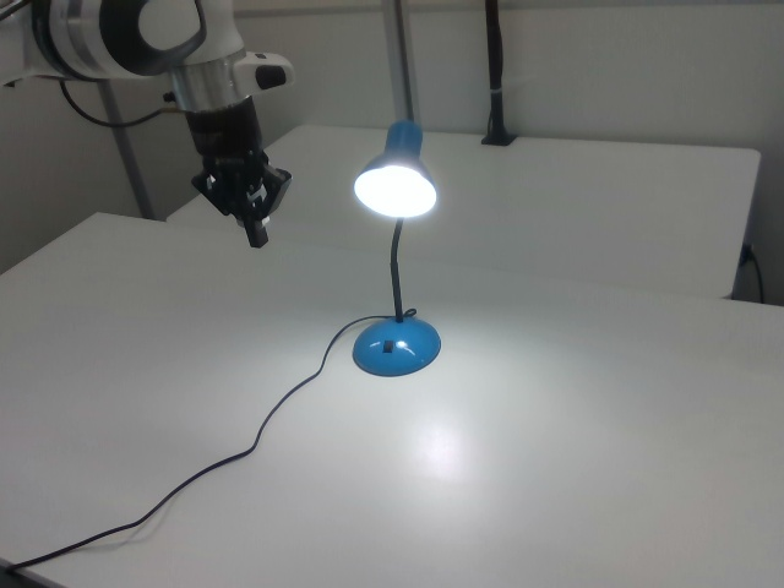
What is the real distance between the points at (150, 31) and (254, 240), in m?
0.288
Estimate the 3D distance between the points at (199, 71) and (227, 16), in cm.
6.4
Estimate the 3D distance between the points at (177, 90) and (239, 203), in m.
0.150
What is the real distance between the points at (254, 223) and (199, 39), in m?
0.230
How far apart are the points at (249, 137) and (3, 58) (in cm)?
24.5
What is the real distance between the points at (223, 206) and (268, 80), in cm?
16.7
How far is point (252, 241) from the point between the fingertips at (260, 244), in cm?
1.4
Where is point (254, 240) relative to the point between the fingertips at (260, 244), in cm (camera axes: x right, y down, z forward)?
-0.5, -0.3, -1.5
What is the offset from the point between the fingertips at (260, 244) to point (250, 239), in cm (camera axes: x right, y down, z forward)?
-0.9, -0.5, -1.3
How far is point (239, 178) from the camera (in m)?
0.838
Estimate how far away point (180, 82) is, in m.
0.768
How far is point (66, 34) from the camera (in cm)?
67.9
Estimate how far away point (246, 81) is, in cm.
78.3
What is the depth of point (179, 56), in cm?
71.4
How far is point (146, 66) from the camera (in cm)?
68.5
